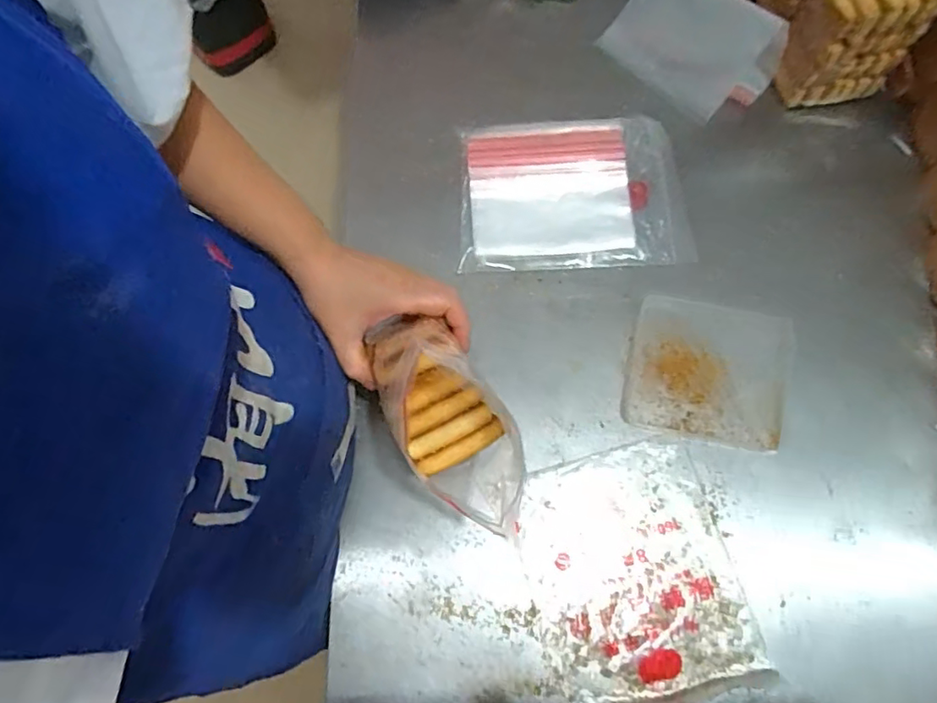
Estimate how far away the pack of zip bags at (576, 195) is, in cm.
60.2
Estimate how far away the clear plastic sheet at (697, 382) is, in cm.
54.8
